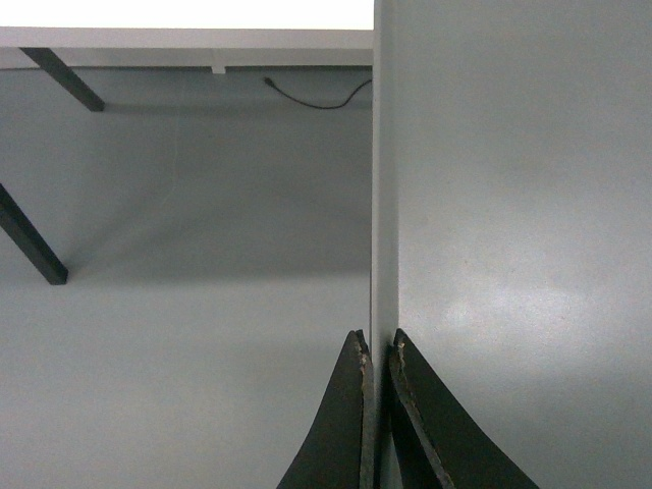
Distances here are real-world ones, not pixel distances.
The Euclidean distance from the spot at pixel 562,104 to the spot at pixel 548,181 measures 3.0 cm.
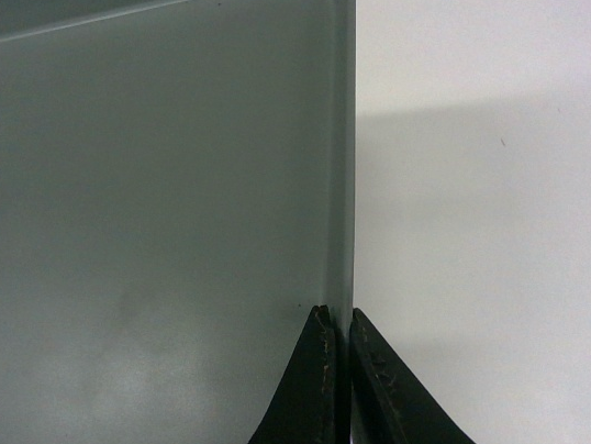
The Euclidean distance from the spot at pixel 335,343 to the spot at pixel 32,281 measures 9.9 cm.
